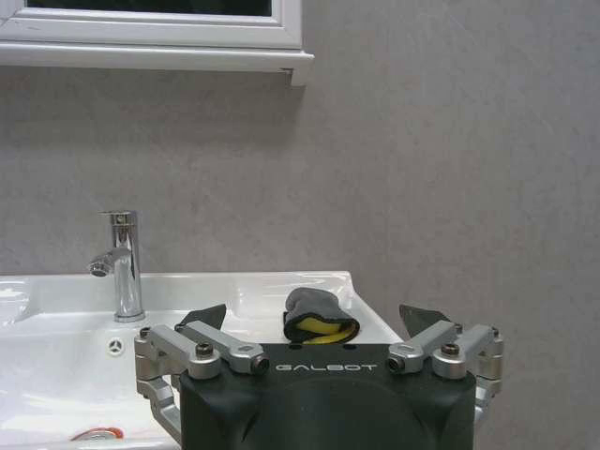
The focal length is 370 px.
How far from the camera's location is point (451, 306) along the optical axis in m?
0.74

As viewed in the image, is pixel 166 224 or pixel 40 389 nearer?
pixel 40 389

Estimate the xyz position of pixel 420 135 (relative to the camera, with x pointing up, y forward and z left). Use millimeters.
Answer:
(180, 715, -246)

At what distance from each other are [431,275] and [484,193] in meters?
0.20

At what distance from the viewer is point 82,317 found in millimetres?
640

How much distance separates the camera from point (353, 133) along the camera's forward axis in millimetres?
706

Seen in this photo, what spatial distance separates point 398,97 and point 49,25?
598 mm

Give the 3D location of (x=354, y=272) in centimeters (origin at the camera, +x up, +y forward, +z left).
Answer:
(-8.9, 72.4, -11.8)

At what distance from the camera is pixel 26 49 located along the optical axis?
548mm

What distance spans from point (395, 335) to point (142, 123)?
56.9cm

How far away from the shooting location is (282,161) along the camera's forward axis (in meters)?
0.70

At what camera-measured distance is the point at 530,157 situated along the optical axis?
730mm

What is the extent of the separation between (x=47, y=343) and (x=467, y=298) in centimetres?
75.9

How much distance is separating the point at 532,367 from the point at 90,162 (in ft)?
3.19

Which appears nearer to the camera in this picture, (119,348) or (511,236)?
(119,348)

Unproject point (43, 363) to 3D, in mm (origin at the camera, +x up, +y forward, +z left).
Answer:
(-210, 560, 388)

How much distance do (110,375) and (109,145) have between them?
40.1 cm

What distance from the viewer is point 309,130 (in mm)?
700

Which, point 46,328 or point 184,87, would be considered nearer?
point 46,328

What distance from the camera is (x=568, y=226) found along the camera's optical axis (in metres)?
0.74

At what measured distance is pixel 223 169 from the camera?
692 millimetres
